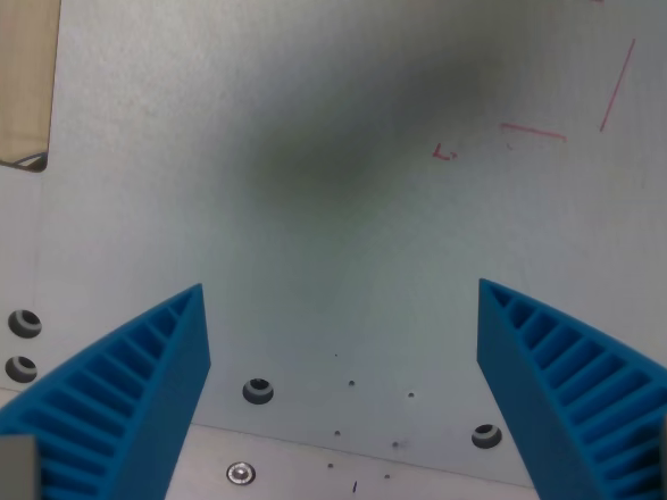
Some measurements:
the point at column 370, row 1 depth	32 cm
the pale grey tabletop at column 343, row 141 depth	35 cm
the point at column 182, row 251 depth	38 cm
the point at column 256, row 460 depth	45 cm
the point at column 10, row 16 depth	32 cm
